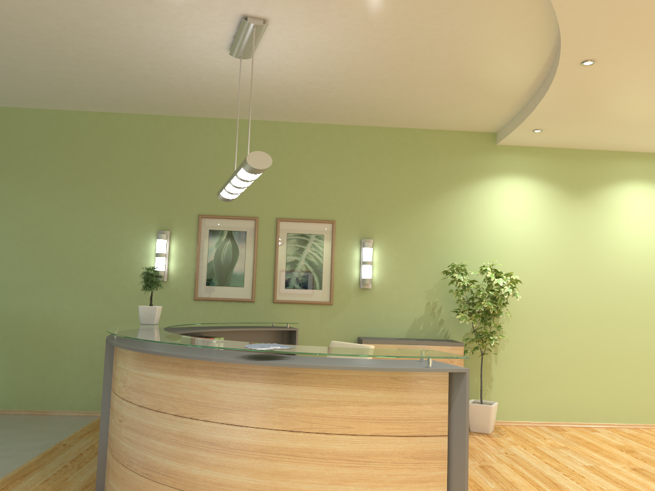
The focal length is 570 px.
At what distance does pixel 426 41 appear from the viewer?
15.0 feet

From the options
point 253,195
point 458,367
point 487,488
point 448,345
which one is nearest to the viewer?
point 458,367

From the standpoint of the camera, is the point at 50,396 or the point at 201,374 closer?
the point at 201,374

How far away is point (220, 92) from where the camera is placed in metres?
5.89

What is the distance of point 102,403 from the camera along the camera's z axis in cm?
402

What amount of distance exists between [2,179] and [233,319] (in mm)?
3108

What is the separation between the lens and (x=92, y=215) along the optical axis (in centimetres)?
656

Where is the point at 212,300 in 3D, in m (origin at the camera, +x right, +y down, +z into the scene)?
(-1.32, 0.63, 6.54)

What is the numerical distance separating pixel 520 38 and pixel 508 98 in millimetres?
1368

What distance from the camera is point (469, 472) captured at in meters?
4.76

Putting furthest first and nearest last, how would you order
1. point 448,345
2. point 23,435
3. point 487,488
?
point 448,345 → point 23,435 → point 487,488

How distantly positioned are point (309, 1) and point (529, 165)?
13.1 ft

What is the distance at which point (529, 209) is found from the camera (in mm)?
6888

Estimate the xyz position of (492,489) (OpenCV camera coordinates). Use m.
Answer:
(1.26, 1.87, 4.34)

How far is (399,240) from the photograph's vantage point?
266 inches

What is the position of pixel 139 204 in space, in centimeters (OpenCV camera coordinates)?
(-219, -47, 661)

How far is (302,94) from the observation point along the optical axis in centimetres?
586

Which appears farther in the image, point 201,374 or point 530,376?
point 530,376

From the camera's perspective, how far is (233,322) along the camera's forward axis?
564cm

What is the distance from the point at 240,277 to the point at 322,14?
3.33 metres

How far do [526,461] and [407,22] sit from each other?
154 inches

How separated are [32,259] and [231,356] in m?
4.43

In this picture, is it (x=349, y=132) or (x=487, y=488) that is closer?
(x=487, y=488)
